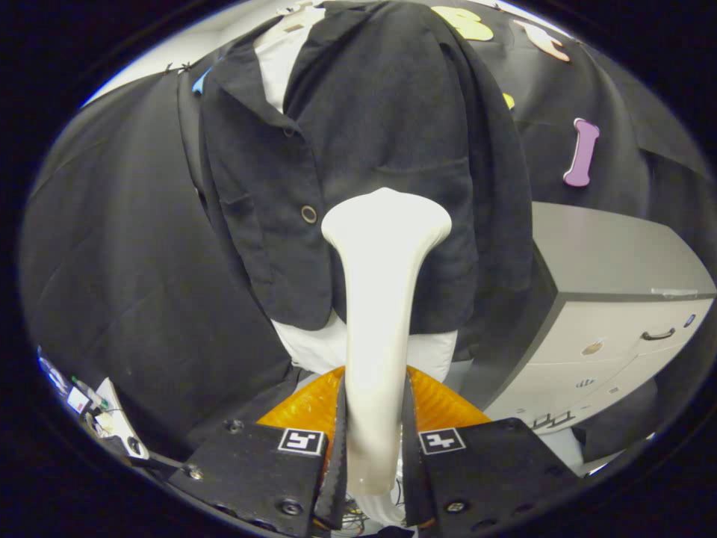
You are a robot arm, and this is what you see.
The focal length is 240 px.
In this image, the depth of the spot at pixel [582, 273] is roughly 18.2 cm.
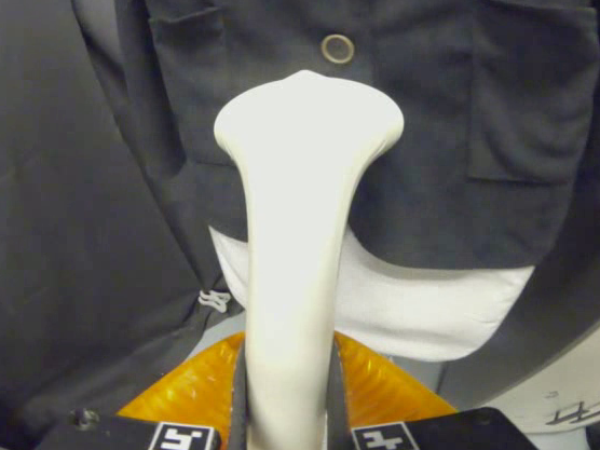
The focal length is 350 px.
In this image, the depth of the dark shirt located at [391, 21] is roughly 17.5 cm.
